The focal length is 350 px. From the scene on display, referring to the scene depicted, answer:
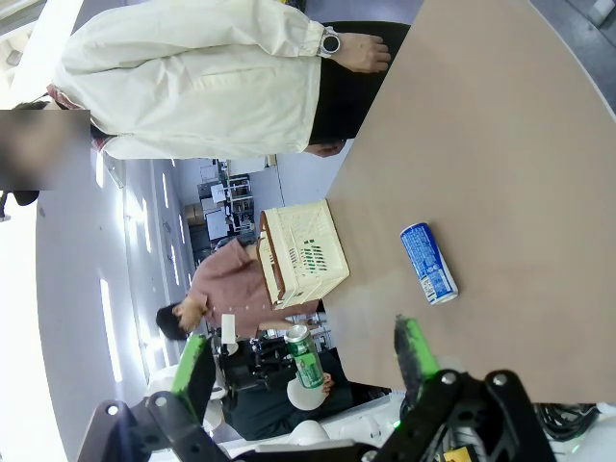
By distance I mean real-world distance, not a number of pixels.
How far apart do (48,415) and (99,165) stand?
10.511 ft

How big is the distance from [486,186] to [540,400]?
31.4cm

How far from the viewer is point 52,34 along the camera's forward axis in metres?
2.37

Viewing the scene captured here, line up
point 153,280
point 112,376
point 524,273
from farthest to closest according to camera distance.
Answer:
point 153,280
point 112,376
point 524,273

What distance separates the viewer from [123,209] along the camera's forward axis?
4444 mm

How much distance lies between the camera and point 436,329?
2.007ft

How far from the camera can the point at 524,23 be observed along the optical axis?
0.28 m

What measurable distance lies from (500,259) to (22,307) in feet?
8.53

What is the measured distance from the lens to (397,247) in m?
0.70

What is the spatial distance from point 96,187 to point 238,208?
7.102 feet

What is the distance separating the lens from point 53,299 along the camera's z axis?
2.12 m

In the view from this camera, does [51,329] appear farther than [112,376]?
No

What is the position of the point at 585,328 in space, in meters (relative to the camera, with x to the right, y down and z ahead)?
(0.318, 0.101, 0.294)

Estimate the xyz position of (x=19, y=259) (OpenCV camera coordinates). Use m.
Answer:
(-2.037, 0.134, 1.834)

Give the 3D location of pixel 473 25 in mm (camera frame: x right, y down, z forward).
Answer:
(218, -284, 357)

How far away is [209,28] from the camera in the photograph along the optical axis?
53.4 centimetres

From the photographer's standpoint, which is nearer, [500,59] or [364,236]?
[500,59]

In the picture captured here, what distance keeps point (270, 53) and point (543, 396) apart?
0.73m

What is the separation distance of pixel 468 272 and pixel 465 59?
31.8 centimetres

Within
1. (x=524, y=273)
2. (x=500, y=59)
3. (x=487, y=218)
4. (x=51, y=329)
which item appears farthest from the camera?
(x=51, y=329)

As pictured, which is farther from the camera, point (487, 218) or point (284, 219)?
point (284, 219)

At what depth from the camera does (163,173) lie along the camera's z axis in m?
4.88

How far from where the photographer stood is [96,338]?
2668mm
